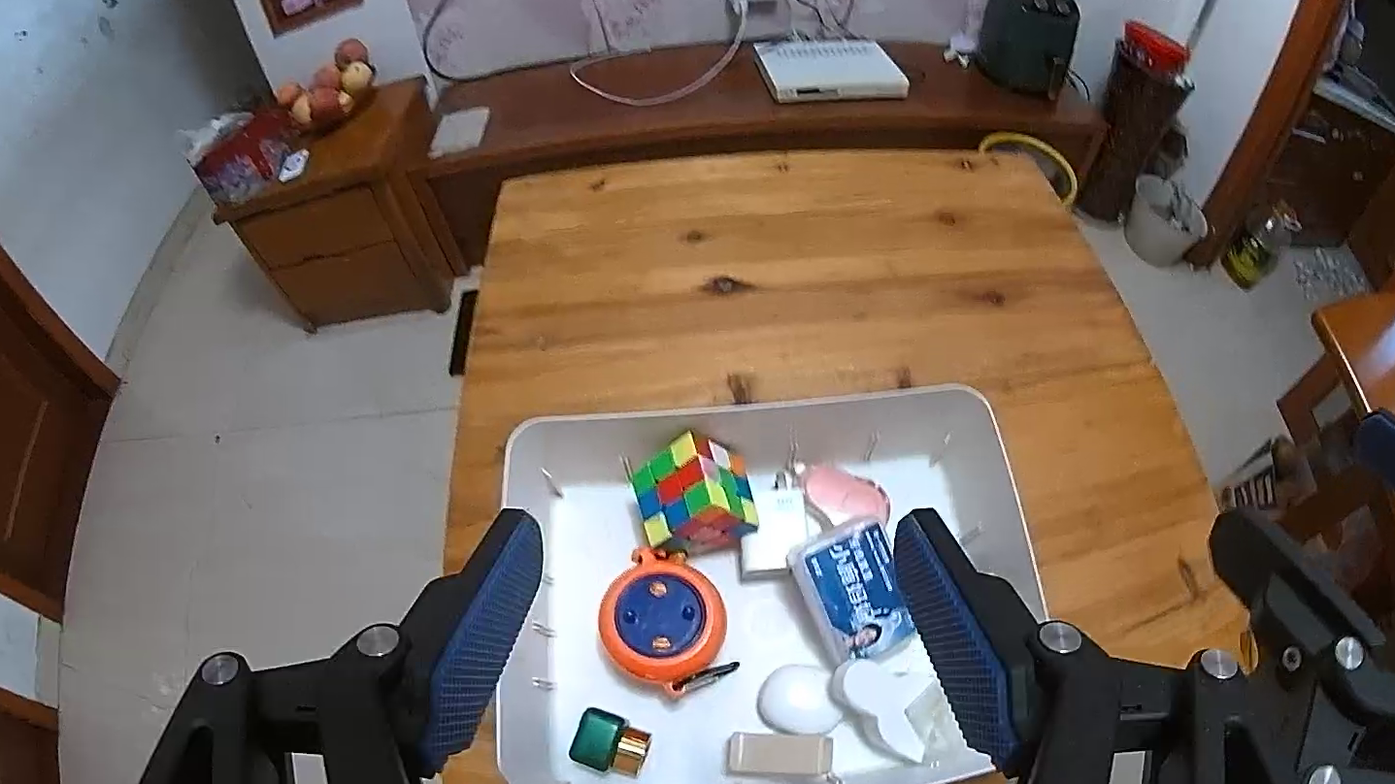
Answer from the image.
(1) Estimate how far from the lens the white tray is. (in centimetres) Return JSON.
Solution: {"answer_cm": 41.7}
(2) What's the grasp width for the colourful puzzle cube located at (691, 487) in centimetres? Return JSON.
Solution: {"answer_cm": 7.2}
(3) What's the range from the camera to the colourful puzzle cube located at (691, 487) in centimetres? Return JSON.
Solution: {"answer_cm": 35.0}
